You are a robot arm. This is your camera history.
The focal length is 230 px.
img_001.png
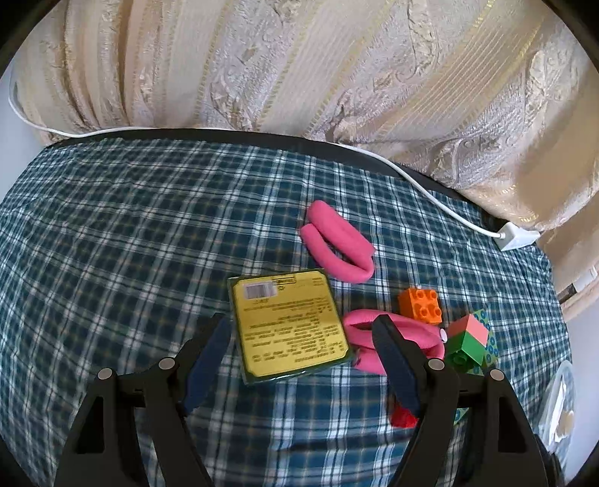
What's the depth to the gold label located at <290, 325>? Approx. 13 cm
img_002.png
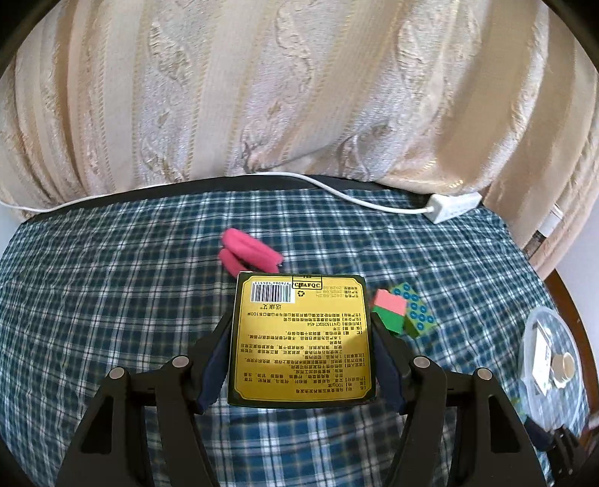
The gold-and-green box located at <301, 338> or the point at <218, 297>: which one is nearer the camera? The gold-and-green box located at <301, 338>
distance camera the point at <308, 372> Approx. 8 cm
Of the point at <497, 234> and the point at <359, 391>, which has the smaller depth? The point at <359, 391>
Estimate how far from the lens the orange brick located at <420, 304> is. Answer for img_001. Approx. 17 cm
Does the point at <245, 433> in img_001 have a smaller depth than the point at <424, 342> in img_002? Yes
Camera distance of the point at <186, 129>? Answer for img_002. Approx. 29 cm
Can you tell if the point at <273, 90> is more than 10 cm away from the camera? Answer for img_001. Yes
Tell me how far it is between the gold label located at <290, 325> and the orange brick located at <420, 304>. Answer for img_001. Approx. 11 cm
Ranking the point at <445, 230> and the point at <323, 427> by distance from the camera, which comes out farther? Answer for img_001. The point at <445, 230>
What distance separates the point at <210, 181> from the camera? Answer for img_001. Approx. 23 cm
